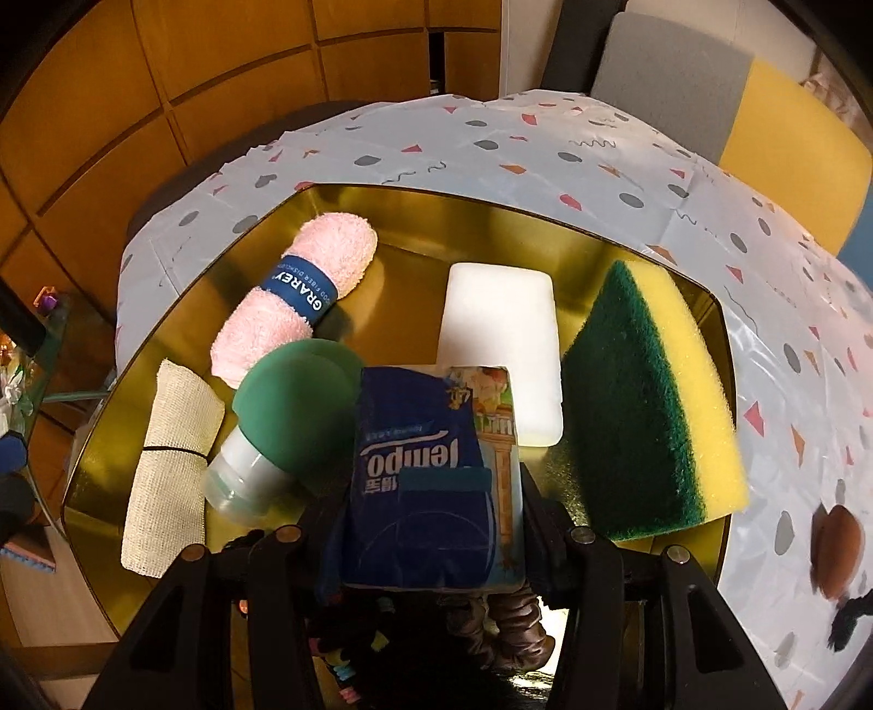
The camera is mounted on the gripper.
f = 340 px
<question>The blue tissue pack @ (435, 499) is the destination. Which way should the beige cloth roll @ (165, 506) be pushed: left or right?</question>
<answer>Right.</answer>
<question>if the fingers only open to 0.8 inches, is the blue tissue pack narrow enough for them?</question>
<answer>No.</answer>
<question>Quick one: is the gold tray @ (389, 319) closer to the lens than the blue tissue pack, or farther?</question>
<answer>Farther.</answer>
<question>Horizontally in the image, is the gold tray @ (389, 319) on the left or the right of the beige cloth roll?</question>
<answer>Right.</answer>
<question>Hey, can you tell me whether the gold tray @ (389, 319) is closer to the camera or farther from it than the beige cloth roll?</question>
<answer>Farther.</answer>
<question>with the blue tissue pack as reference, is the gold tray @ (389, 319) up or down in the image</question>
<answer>Up.</answer>
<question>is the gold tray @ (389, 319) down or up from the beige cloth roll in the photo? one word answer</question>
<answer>Up.</answer>
